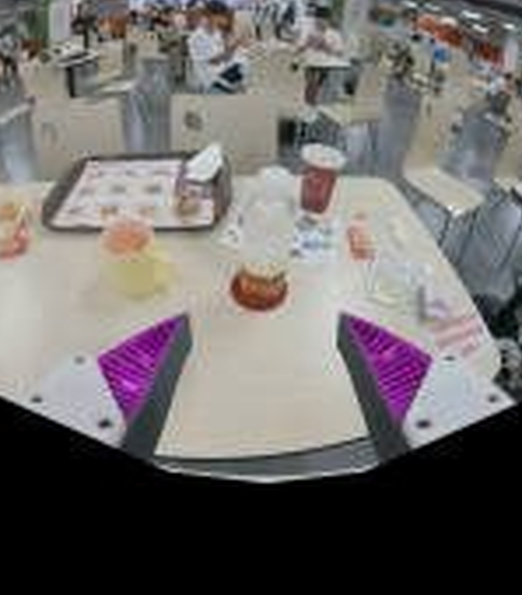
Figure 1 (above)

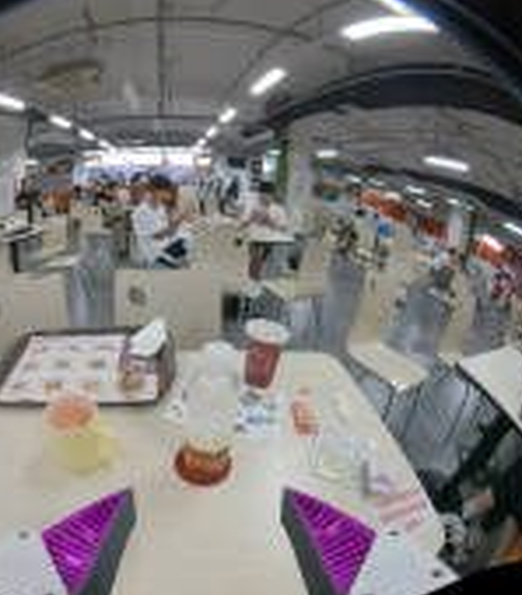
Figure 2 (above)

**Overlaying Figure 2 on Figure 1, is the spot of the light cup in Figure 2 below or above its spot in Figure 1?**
below

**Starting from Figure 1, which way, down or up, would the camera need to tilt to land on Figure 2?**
up

